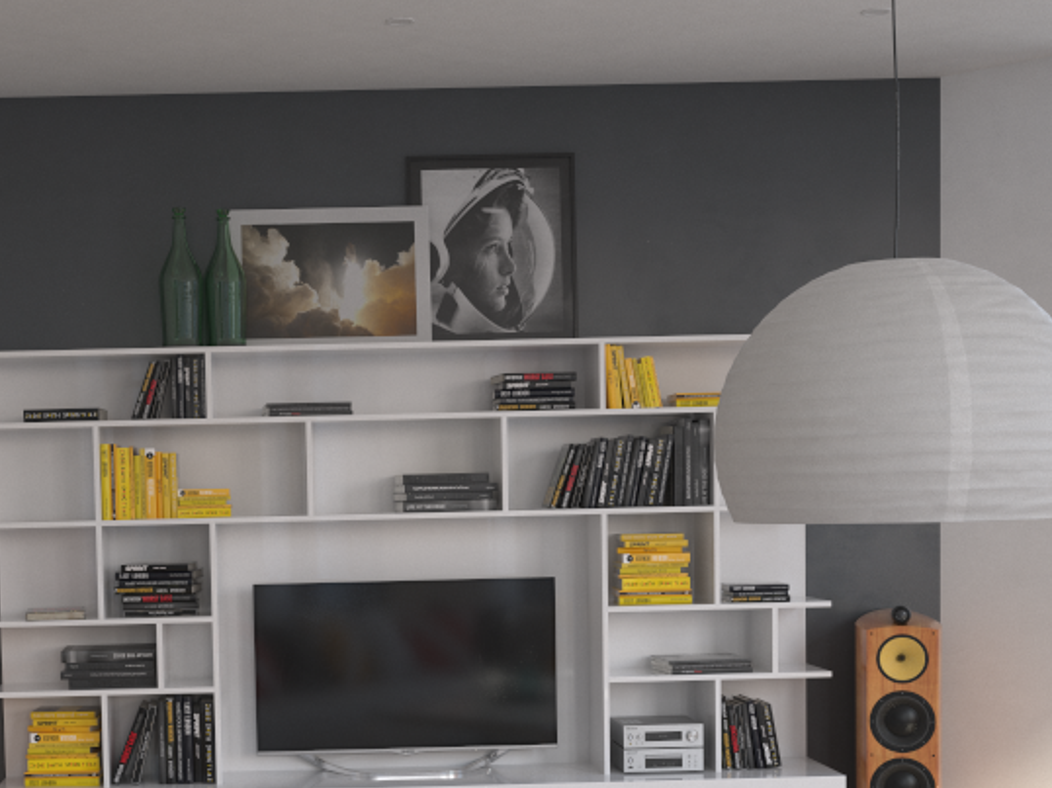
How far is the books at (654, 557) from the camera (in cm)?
632.7
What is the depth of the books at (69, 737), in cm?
634.1
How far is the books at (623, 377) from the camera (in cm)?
623.0
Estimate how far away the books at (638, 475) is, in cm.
627.0
